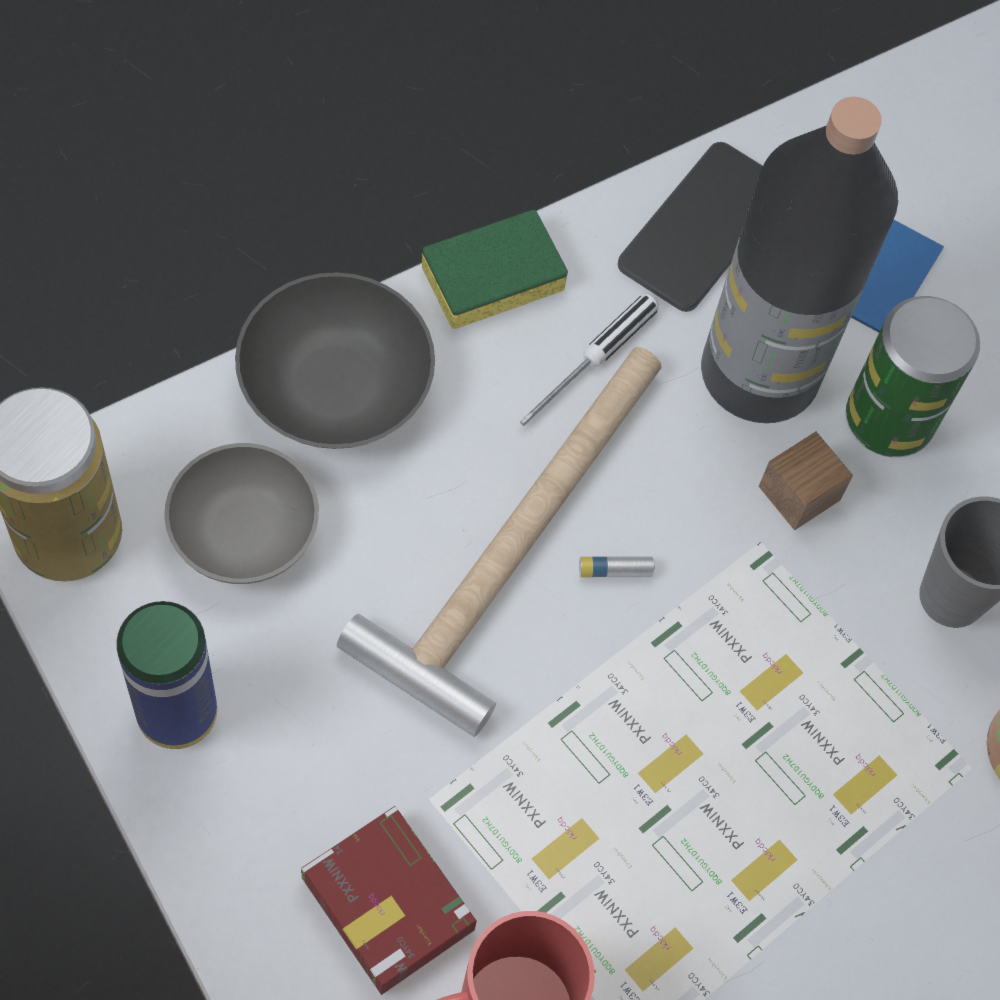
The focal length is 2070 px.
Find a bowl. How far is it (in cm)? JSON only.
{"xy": [241, 513], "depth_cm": 142.0}
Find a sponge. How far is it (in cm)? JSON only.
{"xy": [494, 269], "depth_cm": 148.9}
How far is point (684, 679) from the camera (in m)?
1.395
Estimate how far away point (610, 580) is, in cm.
142.2
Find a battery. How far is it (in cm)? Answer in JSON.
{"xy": [616, 566], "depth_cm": 141.1}
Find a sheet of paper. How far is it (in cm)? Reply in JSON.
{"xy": [702, 785], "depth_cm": 136.4}
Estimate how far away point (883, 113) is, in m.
1.602
